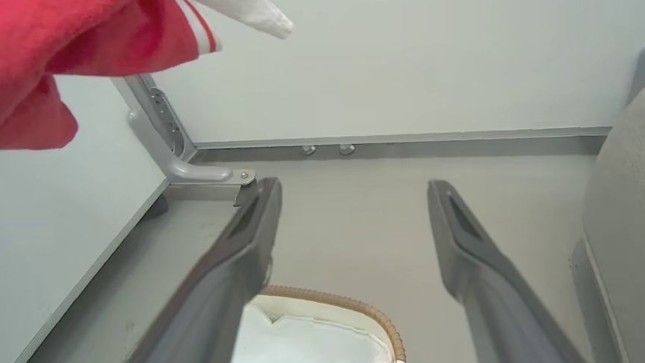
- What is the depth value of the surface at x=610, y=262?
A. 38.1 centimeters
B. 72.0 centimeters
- A.
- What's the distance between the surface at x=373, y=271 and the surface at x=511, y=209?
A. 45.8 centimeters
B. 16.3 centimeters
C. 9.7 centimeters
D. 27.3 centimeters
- D.
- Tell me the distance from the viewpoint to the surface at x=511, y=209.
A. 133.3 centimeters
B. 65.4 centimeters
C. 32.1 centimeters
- B.
